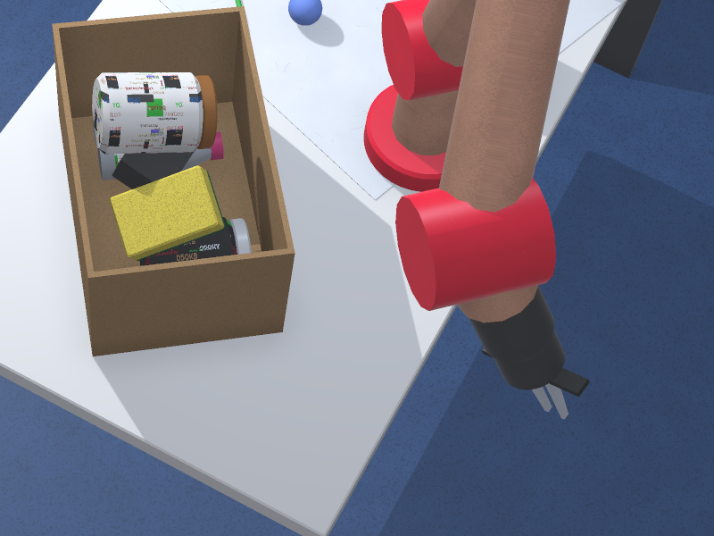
distance from camera to the sponge at (167, 213)? A rough figure will do. Roughly 6 ft
What depth does the camera see the jar at (153, 113) at? A rough figure will do. Roughly 6 ft
Estimate depth: pixel (87, 280). A rough figure will do. Roughly 5 ft
Please report the distance between the lens and pixel (92, 78). A rough figure will do. Roughly 6 ft
Is the distance from the camera to pixel (27, 101) greater than the distance to pixel (51, 45)? No
How far does pixel (365, 130) lie from the point of view of this shot? A rough figure will do. Roughly 6 ft
the camera and pixel (16, 282) more than 3 ft apart? Yes
i need the depth for pixel (233, 31)
A rough figure will do. Roughly 6 ft
